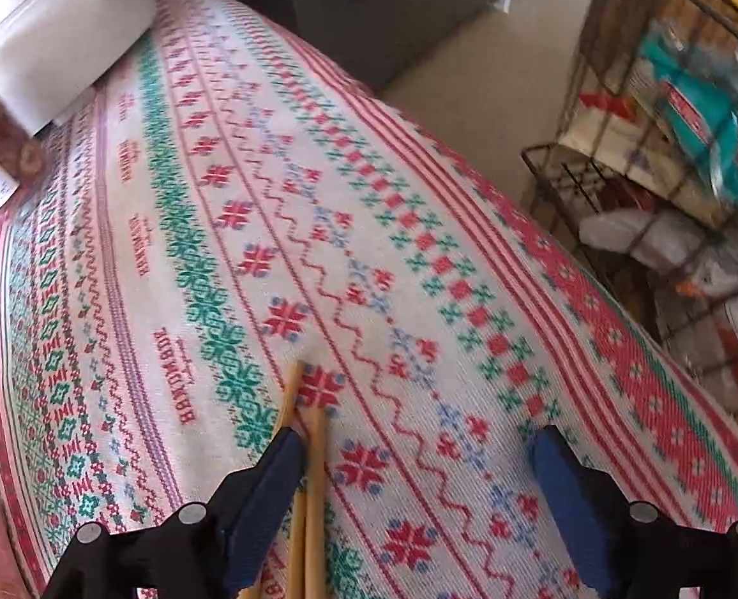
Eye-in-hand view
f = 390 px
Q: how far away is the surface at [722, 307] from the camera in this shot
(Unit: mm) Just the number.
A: 134
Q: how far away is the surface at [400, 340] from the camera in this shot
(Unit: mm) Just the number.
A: 128
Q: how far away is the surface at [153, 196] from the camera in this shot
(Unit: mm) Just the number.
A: 174
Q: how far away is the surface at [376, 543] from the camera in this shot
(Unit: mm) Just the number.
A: 102
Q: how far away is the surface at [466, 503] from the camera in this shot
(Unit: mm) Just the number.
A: 103
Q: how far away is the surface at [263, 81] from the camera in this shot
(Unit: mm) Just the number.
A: 199
